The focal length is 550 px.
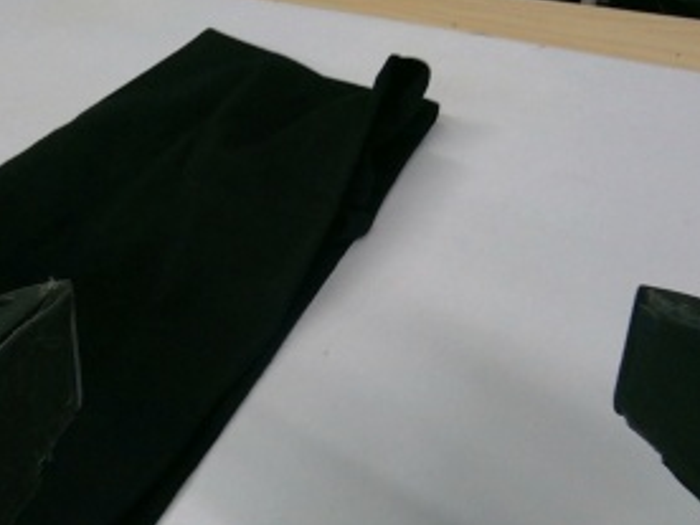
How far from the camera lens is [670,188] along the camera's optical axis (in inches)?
10.27

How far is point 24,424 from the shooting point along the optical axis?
0.220 ft

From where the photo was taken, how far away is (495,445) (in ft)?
0.629

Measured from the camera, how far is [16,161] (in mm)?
310

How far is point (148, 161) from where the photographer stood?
30.0cm

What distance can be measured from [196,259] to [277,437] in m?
0.095

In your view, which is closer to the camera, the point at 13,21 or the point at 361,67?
the point at 361,67

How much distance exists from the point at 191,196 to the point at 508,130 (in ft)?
0.553

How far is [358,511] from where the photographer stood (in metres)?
0.181

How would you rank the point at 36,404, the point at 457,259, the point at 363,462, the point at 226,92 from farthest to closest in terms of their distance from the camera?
the point at 226,92 → the point at 457,259 → the point at 363,462 → the point at 36,404

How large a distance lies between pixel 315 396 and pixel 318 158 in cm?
10.3

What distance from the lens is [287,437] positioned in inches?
7.79

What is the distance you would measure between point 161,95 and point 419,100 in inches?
6.70

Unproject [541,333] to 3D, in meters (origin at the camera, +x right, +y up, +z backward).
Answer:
(0.072, -0.027, -0.218)

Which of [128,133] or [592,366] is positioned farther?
[128,133]

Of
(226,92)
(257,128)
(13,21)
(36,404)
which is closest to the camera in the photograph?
(36,404)

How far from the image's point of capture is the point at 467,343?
0.217m

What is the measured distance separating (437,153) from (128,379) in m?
0.185

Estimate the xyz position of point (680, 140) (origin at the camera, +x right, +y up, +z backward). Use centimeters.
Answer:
(15.8, 5.9, -28.1)

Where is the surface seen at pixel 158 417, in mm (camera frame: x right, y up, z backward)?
(-72, -58, -202)

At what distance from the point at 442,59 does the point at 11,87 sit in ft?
0.991

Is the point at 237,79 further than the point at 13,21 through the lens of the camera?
No

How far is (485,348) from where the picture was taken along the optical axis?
8.47 inches
